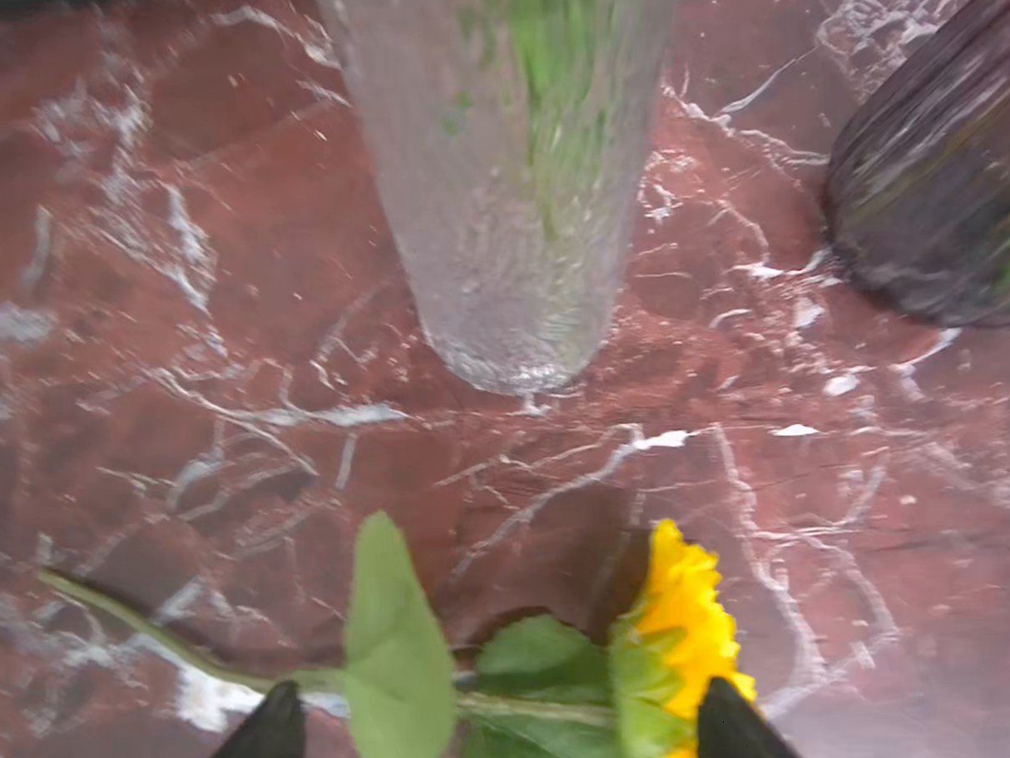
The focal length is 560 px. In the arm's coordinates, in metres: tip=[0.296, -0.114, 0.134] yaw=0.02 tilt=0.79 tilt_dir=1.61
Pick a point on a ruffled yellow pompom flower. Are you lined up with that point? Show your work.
Ruffled yellow pompom flower: at (670, 647)
Where the gripper would land, going straight down: (504, 636)
Gap right in the image: about 0.048 m
Gap up in the image: about 0.001 m
Image right, in the arm's axes = (cos(yaw), sin(yaw)) = (cos(0.02), sin(0.02)) = (1.000, 0.020)
Image up, in the arm's axes = (-sin(yaw), cos(yaw)) = (-0.020, 1.000)
Move = gap right * image right + gap up * image up = 0.048 * (1.000, 0.020) + 0.001 * (-0.020, 1.000) = (0.048, 0.002) m
New position = tip + move = (0.296, -0.114) + (0.048, 0.002) = (0.344, -0.112) m
Length of the move = sqrt(0.048^2 + 0.002^2) = 0.048 m
Lined up (within 0.02 m)? 0.048 >= 0.02, so no
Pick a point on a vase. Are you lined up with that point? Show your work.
Vase: at (497, 55)
Where the gripper would land, going straight down: (504, 636)
Gap right in the image: about 0.001 m
Gap up in the image: about 0.099 m
Image right, in the arm's axes = (cos(yaw), sin(yaw)) = (cos(0.02), sin(0.02)) = (1.000, 0.020)
Image up, in the arm's axes = (-sin(yaw), cos(yaw)) = (-0.020, 1.000)
Move = gap right * image right + gap up * image up = 0.001 * (1.000, 0.020) + 0.099 * (-0.020, 1.000) = (-0.001, 0.099) m
New position = tip + move = (0.296, -0.114) + (-0.001, 0.099) = (0.295, -0.015) m
Length of the move = sqrt((-0.001)^2 + 0.099^2) = 0.099 m
Lined up (within 0.02 m)? 0.099 >= 0.02, so no
